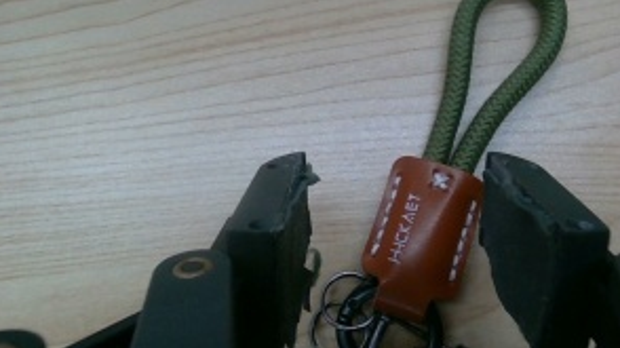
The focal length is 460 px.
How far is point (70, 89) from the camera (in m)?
0.14
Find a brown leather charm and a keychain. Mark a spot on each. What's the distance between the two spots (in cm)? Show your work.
Brown leather charm: pixel (427, 218), depth ≈ 11.4 cm
Keychain: pixel (414, 254), depth ≈ 11.2 cm
Offset across the image ≈ 0.9 cm
Depth offset = 11.4 − 11.2 = 0.2 cm
Straight-line distance = √(offset across the image² + depth offset²) = √(0.9² + 0.2²) = 0.9 cm
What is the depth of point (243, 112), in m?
0.13
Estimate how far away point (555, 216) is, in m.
0.07
